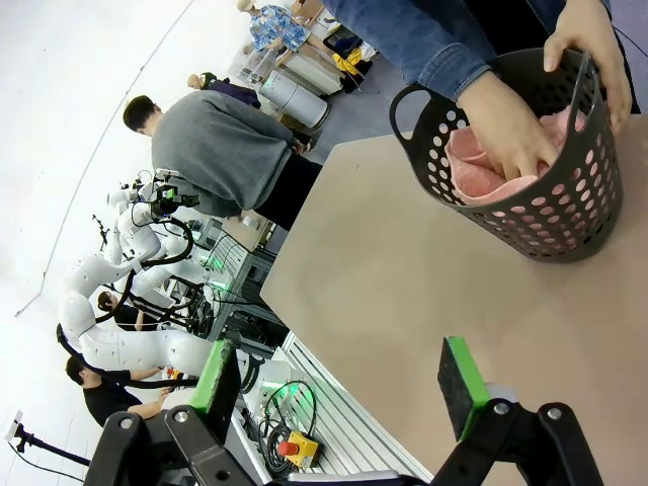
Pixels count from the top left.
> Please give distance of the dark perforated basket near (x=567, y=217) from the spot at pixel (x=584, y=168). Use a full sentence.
The real-world distance between the dark perforated basket near (x=567, y=217) and the spot at pixel (x=584, y=168) is approximately 6.2 centimeters.
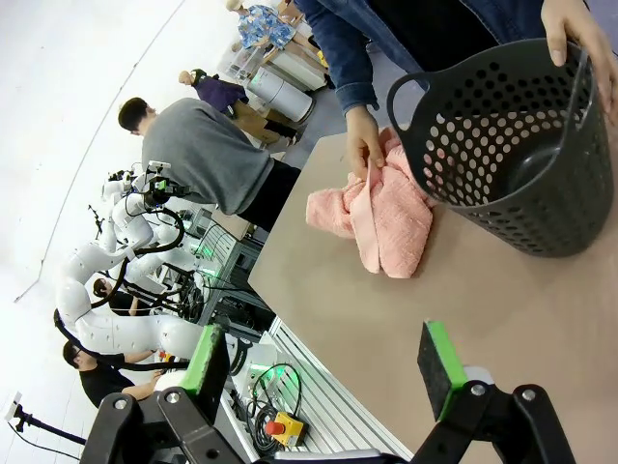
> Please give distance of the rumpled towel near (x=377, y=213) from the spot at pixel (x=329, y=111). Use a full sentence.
The real-world distance between the rumpled towel near (x=377, y=213) and the spot at pixel (x=329, y=111) is approximately 338.4 centimeters.
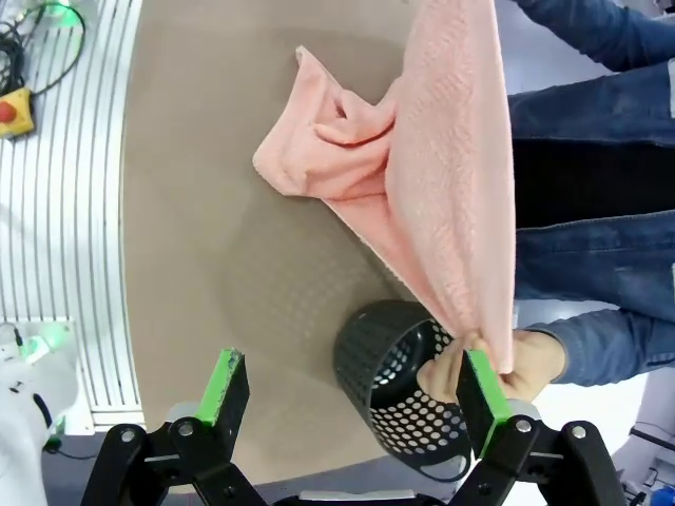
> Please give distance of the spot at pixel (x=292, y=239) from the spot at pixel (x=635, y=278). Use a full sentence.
The real-world distance between the spot at pixel (x=292, y=239) and the spot at pixel (x=635, y=278) is approximately 52.4 centimeters.
